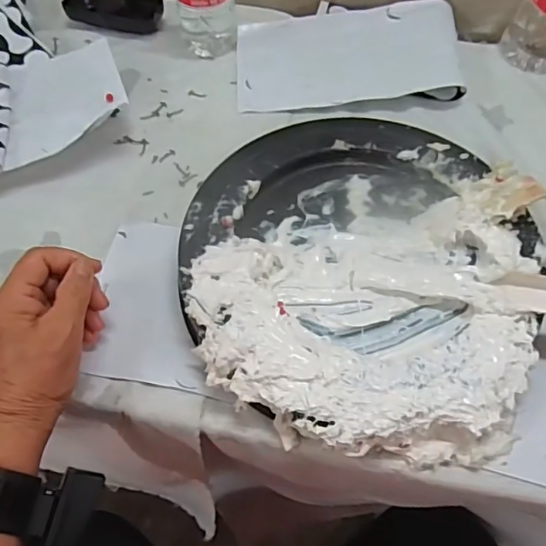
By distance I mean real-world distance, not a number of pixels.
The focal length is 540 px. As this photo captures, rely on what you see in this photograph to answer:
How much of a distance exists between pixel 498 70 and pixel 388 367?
0.385 m

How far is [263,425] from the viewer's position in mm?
381

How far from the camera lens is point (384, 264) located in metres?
0.419

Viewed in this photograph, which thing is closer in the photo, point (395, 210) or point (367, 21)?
point (395, 210)

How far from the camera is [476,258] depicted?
42.7 cm

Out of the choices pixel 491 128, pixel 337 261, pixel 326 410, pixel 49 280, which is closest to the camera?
pixel 326 410

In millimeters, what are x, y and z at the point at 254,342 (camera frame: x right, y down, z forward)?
(-13, 48, 369)

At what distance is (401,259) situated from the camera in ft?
1.403

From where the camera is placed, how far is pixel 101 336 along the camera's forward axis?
1.372ft

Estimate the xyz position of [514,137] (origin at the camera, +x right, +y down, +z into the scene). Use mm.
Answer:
(237, -132, 536)

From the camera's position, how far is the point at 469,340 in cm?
37.2

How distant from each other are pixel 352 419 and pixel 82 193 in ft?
1.040

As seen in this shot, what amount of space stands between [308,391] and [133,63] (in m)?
0.430

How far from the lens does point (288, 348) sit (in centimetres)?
36.8

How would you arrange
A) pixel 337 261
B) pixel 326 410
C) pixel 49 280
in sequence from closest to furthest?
pixel 326 410 → pixel 49 280 → pixel 337 261

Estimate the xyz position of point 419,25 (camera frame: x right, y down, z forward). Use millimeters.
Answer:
(159, -268, 596)

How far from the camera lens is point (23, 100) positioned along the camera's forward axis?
1.756ft

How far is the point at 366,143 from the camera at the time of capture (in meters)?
0.479

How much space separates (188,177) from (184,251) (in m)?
0.119

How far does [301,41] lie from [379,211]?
26.7cm

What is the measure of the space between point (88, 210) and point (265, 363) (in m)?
0.233

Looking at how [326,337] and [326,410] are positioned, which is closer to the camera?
[326,410]

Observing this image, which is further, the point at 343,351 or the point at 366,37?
the point at 366,37
